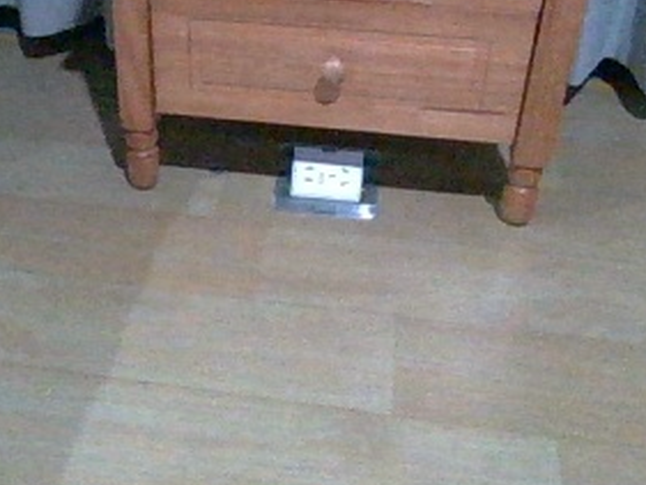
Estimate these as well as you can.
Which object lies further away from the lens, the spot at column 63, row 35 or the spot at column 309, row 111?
the spot at column 63, row 35
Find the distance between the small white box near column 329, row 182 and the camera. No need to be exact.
~103 cm
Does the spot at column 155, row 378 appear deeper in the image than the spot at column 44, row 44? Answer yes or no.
no
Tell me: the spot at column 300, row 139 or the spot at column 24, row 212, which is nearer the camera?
the spot at column 24, row 212
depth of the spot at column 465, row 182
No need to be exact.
~108 cm
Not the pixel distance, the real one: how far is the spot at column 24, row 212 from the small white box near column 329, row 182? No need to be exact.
~34 cm
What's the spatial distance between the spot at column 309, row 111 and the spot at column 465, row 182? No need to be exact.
~23 cm
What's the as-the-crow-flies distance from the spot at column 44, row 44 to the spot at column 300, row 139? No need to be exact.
~45 cm
